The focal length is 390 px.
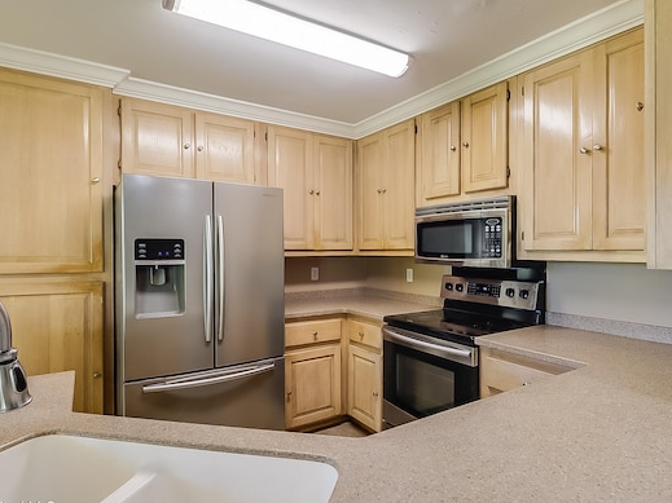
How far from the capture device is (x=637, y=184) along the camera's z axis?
150cm

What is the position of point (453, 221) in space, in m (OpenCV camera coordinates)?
(0.70, -0.17, 2.27)

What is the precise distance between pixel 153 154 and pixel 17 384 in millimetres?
1730

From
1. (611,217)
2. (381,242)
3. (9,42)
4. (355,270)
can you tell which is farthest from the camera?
(355,270)

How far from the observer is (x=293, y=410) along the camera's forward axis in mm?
2624

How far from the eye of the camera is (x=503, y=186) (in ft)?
6.71

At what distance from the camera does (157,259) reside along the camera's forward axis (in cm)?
207

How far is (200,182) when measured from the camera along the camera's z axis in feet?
7.12

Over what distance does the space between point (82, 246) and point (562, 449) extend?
7.88 feet

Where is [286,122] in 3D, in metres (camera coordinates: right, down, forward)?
(-0.35, -0.95, 2.90)

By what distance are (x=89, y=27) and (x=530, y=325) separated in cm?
256

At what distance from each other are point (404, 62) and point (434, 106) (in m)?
0.56

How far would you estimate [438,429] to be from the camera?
86 cm

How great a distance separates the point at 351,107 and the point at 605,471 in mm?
2559

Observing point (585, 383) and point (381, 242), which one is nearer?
point (585, 383)

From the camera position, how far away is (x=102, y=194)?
90.4 inches

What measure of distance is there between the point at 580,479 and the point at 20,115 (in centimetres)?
272

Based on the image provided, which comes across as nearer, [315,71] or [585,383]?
[585,383]

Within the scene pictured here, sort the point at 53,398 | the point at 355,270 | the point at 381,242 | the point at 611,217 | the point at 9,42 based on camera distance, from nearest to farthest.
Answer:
the point at 53,398 < the point at 611,217 < the point at 9,42 < the point at 381,242 < the point at 355,270

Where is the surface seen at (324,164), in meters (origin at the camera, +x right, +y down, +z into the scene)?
(-0.08, -0.68, 3.08)

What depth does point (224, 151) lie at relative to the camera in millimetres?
2686

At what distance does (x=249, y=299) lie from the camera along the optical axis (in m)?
2.31
